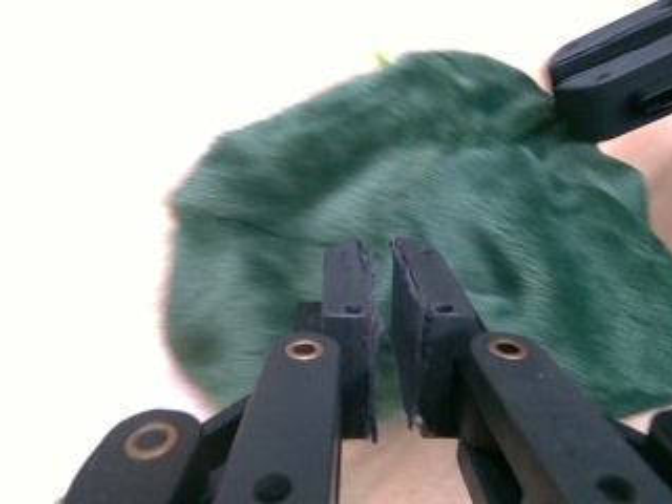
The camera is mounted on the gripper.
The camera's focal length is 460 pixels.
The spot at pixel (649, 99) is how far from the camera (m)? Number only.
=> 0.141
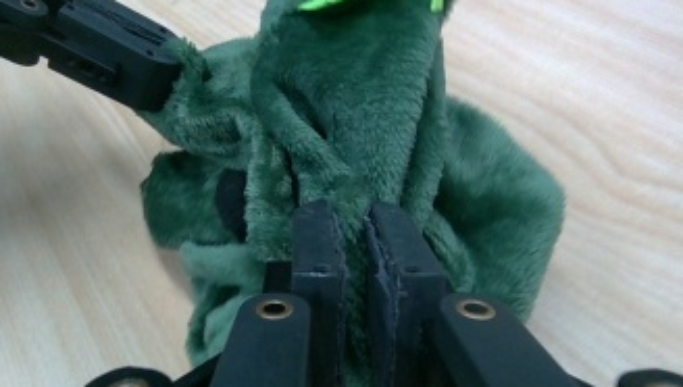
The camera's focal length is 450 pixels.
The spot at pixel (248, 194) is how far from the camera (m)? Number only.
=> 0.110
